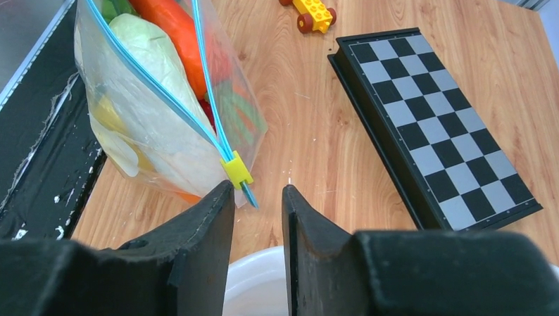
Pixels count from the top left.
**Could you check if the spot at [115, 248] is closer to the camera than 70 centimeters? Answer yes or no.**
yes

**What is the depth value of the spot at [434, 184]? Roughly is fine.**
around 37 centimeters

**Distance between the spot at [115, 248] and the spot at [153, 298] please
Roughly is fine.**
around 29 centimeters

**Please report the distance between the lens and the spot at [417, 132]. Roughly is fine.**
around 40 centimeters

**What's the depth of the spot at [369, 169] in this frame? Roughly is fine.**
around 41 centimeters

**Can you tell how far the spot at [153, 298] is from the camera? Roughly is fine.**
around 5 centimeters

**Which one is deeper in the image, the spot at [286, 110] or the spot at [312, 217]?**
the spot at [286, 110]

